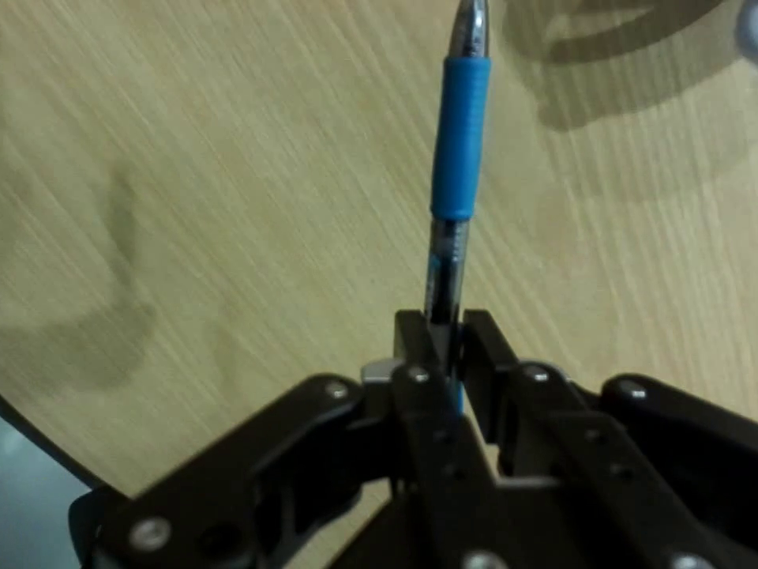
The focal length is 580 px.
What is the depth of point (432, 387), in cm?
12.3
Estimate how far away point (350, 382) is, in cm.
12.3
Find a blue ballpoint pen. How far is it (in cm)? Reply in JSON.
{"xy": [467, 64], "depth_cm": 13.8}
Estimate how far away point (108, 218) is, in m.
0.339
